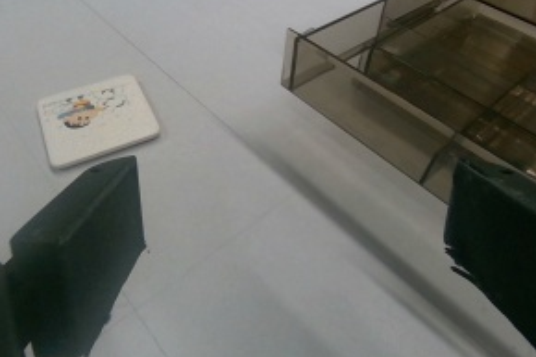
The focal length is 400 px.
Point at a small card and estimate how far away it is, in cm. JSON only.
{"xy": [97, 117], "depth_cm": 21.9}
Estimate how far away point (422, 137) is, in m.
0.147
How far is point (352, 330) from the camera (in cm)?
15.7
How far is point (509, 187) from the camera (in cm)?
7.7
